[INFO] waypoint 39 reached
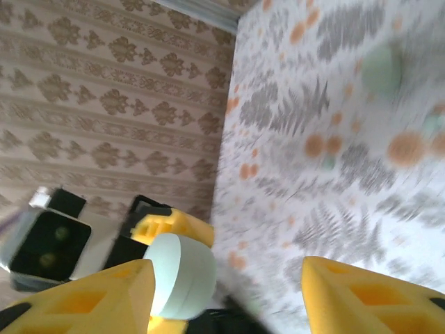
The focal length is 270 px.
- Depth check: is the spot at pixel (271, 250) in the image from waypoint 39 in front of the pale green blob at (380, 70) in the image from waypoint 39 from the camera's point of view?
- no
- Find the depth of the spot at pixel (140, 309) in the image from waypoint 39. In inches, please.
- 3.2 in
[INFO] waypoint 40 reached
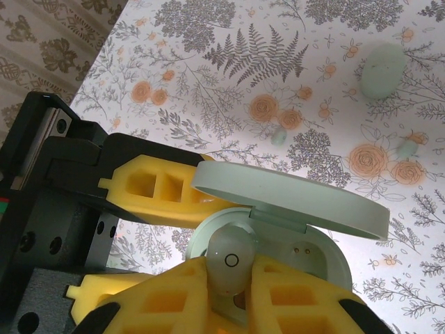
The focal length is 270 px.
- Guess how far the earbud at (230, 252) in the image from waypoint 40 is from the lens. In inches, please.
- 3.2 in
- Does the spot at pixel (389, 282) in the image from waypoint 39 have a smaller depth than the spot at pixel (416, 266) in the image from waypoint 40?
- yes
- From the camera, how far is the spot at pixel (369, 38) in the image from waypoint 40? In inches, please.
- 13.5 in
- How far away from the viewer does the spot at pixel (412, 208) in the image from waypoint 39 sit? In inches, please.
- 11.5 in
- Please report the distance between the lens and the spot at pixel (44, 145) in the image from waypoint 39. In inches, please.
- 25.4 in
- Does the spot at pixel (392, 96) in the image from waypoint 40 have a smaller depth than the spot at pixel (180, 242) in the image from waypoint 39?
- no
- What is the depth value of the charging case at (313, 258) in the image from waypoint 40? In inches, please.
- 3.8 in
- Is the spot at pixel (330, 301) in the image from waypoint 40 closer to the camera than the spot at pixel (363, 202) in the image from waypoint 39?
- yes
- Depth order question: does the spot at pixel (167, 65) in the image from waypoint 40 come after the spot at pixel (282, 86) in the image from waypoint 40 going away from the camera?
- yes
